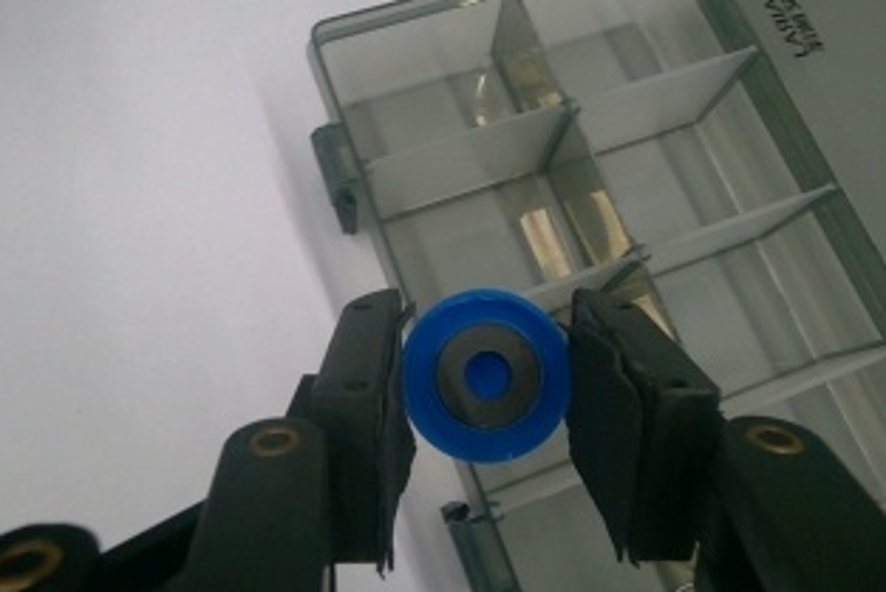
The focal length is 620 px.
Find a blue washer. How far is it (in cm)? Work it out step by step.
Pixel: (485, 307)
Endpoints: (485, 290), (485, 460)
Size in pixels = 460 - 290 = 170 px
Physical size ~ 2.5 cm
Distance = focal length * physical size / size in pixels = 620 * 2.5 / 170 = 9.1 cm
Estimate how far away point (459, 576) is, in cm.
18.2
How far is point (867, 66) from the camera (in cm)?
22.6
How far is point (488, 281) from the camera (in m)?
0.206
